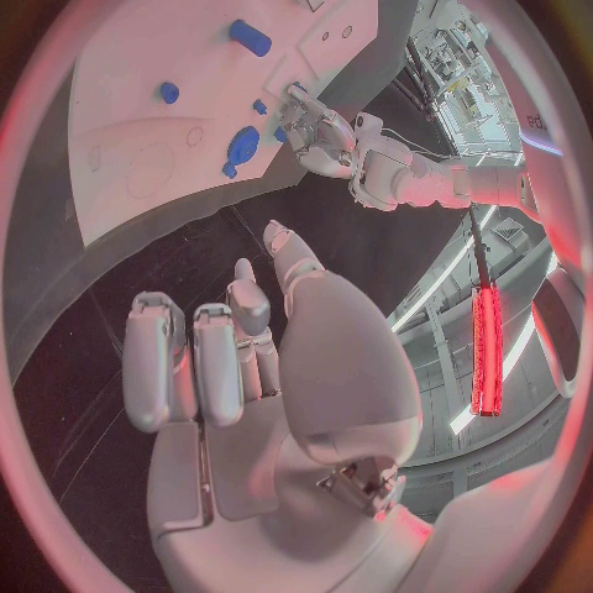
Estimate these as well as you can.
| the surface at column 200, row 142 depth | 16.3 centimeters |
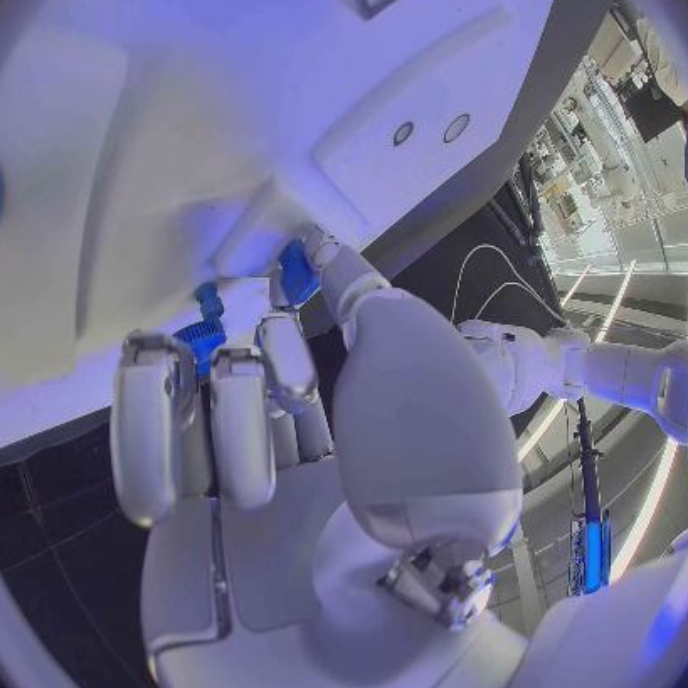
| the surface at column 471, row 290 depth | 77.4 centimeters |
